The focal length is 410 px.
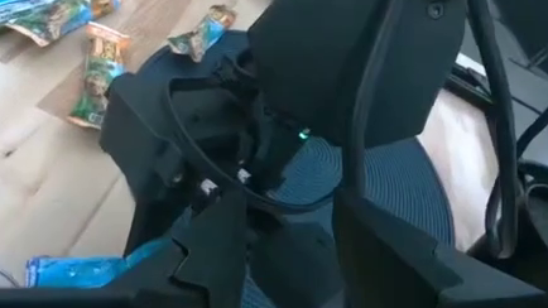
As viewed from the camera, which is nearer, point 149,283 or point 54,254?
point 149,283

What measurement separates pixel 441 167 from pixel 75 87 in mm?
437

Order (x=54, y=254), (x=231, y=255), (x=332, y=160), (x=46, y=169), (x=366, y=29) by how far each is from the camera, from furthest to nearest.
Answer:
(x=332, y=160) > (x=46, y=169) > (x=54, y=254) > (x=366, y=29) > (x=231, y=255)

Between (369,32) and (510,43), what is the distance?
442.6 cm

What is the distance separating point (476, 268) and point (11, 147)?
0.321 m

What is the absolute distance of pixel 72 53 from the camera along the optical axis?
371mm

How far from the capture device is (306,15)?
13.2cm

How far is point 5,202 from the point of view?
0.885 ft

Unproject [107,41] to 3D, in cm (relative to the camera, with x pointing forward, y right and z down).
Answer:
(38.3, -16.0, -10.9)

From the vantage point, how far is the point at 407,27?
0.133m

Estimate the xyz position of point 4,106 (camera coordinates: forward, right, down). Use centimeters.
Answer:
(31.0, -21.2, -3.7)

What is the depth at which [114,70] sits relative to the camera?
363 mm

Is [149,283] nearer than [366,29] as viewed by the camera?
Yes

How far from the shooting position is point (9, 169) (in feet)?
0.928

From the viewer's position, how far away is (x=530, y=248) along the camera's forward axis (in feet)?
1.211

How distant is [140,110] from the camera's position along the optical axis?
0.566 ft

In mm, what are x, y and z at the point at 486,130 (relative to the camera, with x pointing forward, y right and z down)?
(659, 334, -37)

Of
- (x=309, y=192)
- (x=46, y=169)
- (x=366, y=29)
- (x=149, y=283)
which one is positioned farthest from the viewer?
(x=309, y=192)

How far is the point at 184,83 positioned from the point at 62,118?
0.628ft

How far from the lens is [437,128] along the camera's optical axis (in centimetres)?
59.4

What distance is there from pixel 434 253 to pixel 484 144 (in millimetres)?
626

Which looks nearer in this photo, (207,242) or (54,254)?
(207,242)

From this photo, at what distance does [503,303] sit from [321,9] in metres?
0.106
